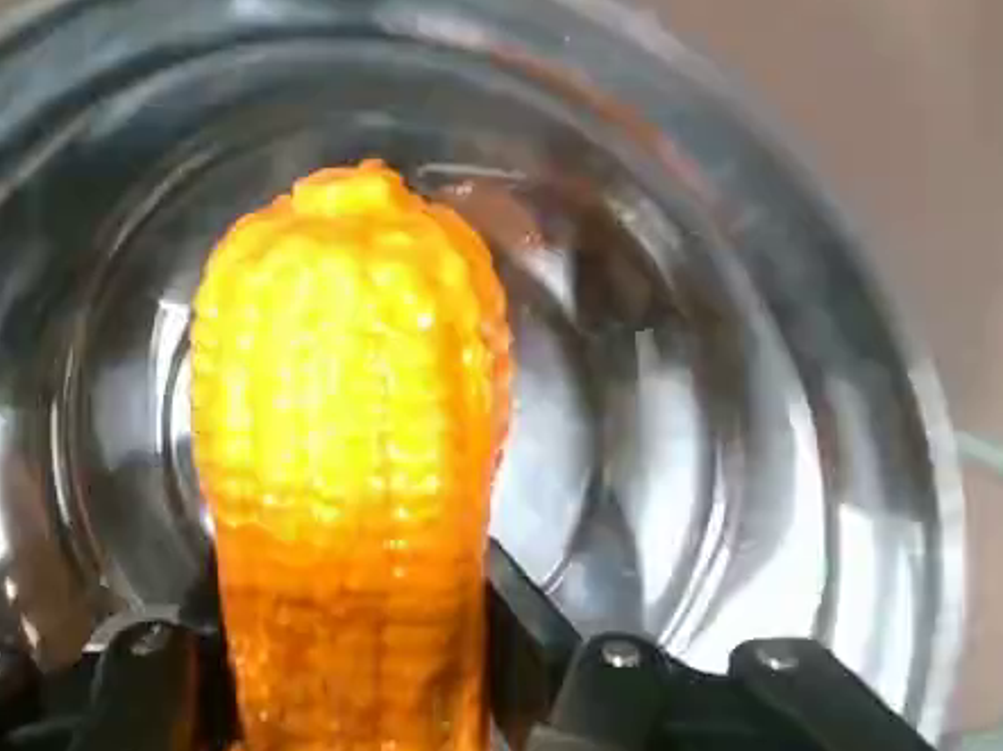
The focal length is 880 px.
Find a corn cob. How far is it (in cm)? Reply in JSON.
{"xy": [346, 386], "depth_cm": 10.9}
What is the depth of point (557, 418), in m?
0.246
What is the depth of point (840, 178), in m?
0.285
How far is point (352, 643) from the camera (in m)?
0.112
